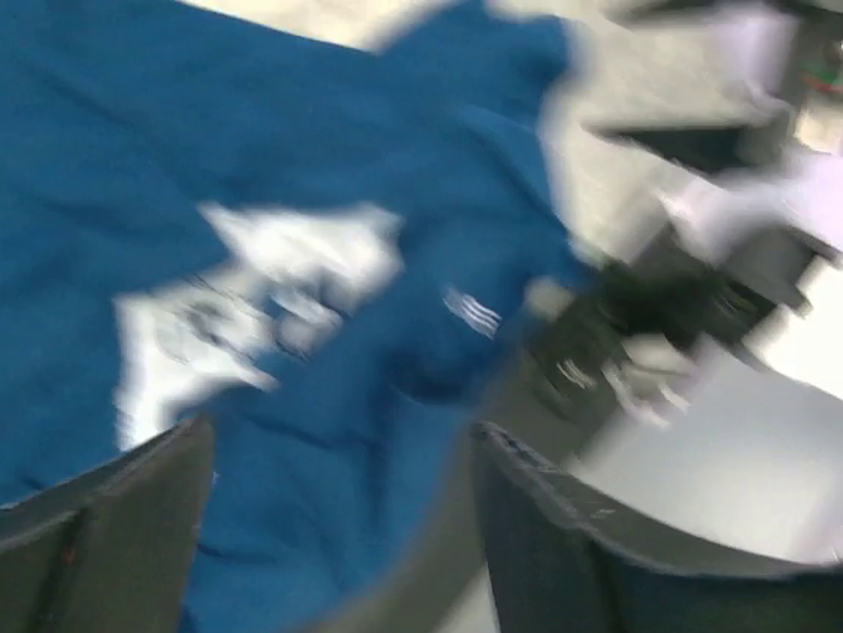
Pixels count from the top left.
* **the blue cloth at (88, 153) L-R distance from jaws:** left: 144 millimeters
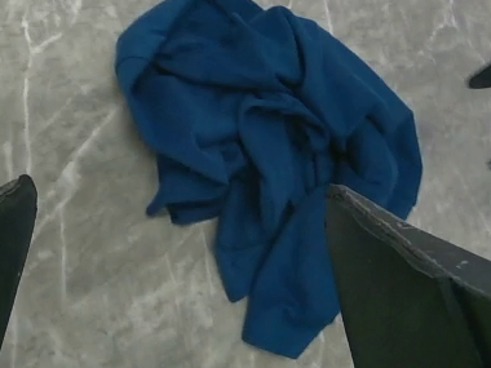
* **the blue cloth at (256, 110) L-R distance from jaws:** right: 44 millimeters
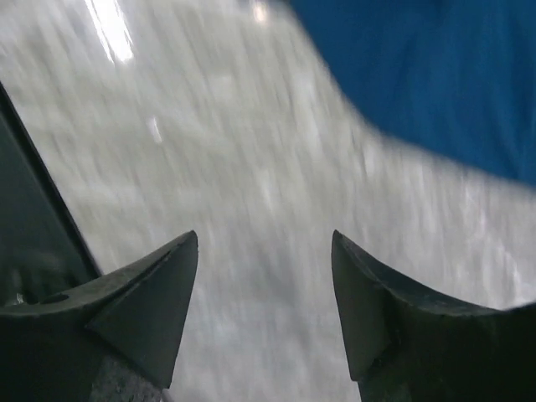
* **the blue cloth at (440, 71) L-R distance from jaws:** right: 116 millimeters
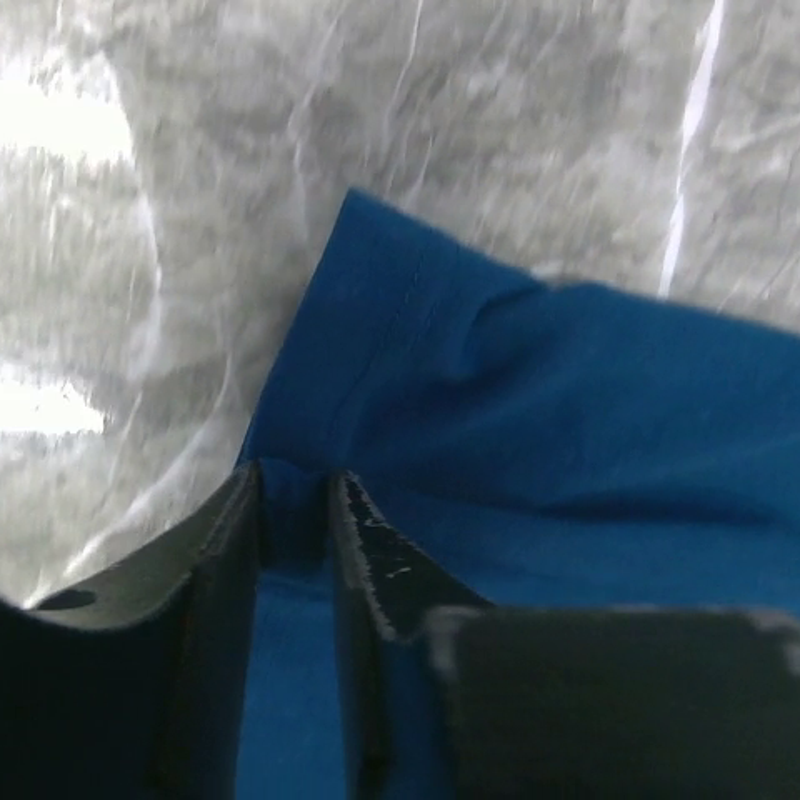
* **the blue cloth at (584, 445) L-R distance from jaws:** right: 72 millimeters
